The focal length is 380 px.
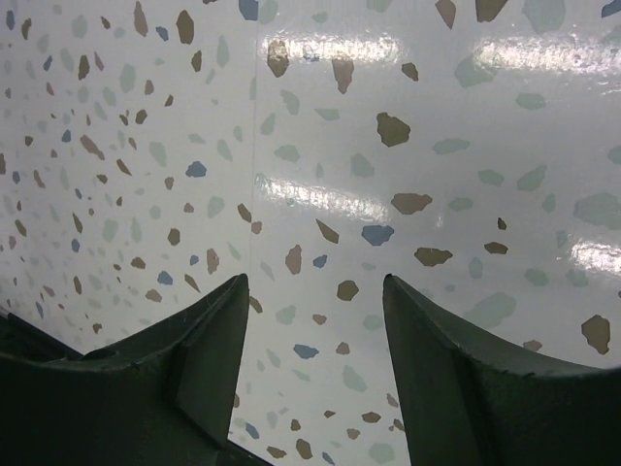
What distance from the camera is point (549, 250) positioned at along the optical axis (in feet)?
0.58

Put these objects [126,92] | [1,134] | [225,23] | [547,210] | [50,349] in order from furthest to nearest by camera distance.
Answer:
[50,349] > [1,134] > [126,92] > [225,23] > [547,210]

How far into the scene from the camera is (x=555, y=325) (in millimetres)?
183

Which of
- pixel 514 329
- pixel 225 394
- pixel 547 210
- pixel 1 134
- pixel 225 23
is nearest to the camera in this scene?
pixel 225 394

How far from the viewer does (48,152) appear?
343mm

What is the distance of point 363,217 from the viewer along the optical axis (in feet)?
0.70

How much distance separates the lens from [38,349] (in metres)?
0.45

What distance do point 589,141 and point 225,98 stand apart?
0.19 metres

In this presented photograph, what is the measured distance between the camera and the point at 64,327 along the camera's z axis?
421 millimetres

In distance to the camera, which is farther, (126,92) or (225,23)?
(126,92)

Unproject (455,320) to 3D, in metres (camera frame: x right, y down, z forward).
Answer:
(0.035, 0.021, 0.097)

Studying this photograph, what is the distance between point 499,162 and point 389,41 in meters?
0.08

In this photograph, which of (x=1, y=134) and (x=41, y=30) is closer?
(x=41, y=30)

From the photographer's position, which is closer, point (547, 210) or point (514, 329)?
point (547, 210)

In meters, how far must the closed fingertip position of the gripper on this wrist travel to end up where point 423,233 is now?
0.08

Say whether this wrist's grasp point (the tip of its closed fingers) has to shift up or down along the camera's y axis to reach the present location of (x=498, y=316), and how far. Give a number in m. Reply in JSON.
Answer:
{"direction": "down", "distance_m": 0.022}

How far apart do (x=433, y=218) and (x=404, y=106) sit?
0.06 metres

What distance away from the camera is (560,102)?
15.8 cm

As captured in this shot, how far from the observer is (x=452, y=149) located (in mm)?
183

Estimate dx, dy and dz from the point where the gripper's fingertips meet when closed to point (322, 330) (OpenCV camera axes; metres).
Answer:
(0.004, 0.042, 0.102)

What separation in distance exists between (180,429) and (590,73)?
0.19 m

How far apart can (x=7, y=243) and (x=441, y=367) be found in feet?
1.70

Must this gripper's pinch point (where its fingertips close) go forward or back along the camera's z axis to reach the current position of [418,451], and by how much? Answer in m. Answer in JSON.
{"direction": "back", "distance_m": 0.051}

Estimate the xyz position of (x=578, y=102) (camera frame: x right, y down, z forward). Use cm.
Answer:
(10.7, -5.6, 15.5)

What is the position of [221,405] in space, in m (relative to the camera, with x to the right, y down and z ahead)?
(-0.028, 0.048, 0.109)

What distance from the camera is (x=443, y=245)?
0.650ft
